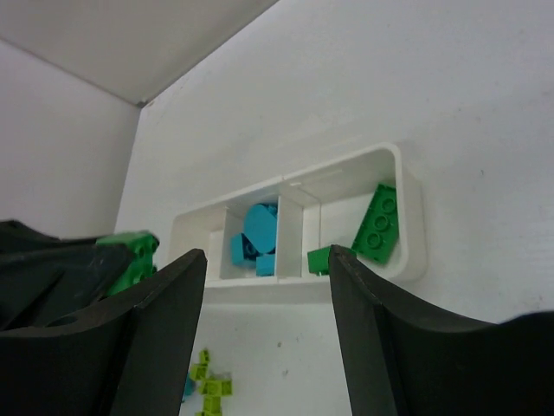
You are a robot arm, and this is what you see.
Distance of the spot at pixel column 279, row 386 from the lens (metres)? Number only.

0.330

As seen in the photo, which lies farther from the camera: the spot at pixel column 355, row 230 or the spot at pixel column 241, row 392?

spot at pixel column 241, row 392

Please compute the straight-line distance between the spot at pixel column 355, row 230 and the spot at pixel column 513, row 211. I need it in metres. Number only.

0.124

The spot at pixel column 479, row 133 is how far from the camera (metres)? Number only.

0.261

